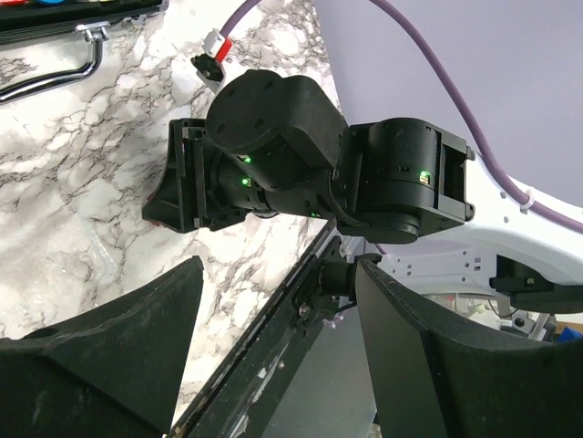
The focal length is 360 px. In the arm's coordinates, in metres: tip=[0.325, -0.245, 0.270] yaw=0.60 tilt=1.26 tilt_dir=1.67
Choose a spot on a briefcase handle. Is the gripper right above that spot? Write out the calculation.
Briefcase handle: pixel (94, 32)
Spot straight below the gripper: (29, 266)
Error right in the image ~ 0.019 m
Error up in the image ~ 0.199 m
Image right, in the arm's axes = (cos(yaw), sin(yaw)) = (cos(0.60), sin(0.60)) = (0.825, 0.565)
Image up, in the arm's axes = (-sin(yaw), cos(yaw)) = (-0.565, 0.825)
Move = error right * image right + error up * image up = 0.019 * (0.825, 0.565) + 0.199 * (-0.565, 0.825) = (-0.097, 0.175) m
New position = tip + move = (0.325, -0.245) + (-0.097, 0.175) = (0.228, -0.070) m
Distance to move = sqrt((-0.097)**2 + 0.175**2) = 0.200 m
Lined up (within 0.02 m)? 0.200 >= 0.02, so no
